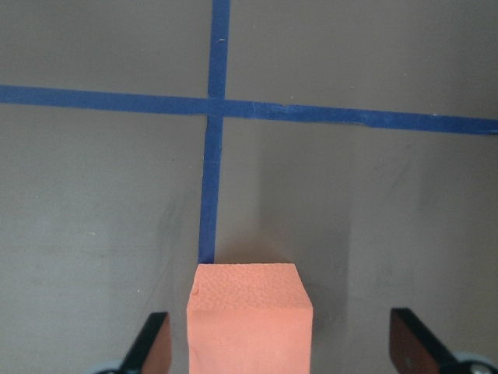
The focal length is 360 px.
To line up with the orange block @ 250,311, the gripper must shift left.
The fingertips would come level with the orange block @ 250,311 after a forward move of 0.006 m.
